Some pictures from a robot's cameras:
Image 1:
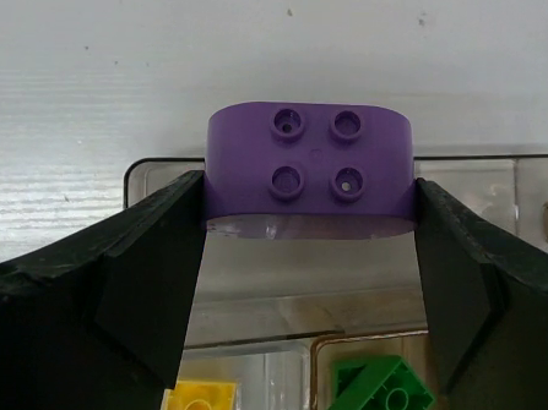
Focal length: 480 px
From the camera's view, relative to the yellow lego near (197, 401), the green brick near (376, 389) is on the right.
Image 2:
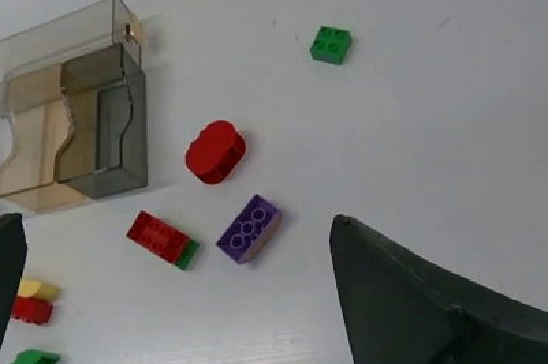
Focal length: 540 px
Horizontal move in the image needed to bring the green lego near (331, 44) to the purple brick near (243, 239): left.
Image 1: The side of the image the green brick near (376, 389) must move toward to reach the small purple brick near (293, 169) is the left.
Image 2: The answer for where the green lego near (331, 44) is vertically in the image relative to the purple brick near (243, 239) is up.
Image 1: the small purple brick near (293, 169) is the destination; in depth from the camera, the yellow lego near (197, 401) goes closer
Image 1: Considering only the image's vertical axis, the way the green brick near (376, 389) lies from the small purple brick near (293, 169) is down.
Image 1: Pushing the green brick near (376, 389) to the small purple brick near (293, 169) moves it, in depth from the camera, closer
